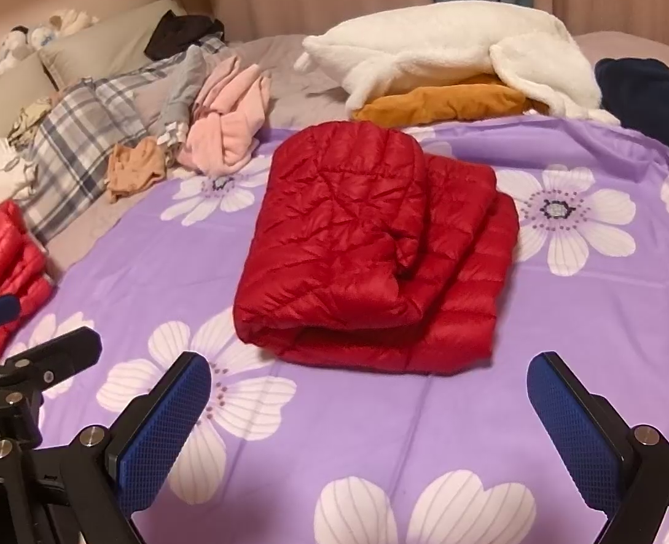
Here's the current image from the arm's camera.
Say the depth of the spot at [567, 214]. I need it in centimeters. 43.4 cm
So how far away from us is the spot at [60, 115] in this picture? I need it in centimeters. 78.3 cm
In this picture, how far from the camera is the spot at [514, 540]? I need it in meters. 0.202 m
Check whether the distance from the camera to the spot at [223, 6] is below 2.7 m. yes
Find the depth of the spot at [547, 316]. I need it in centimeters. 33.7 cm
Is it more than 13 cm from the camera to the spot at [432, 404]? yes
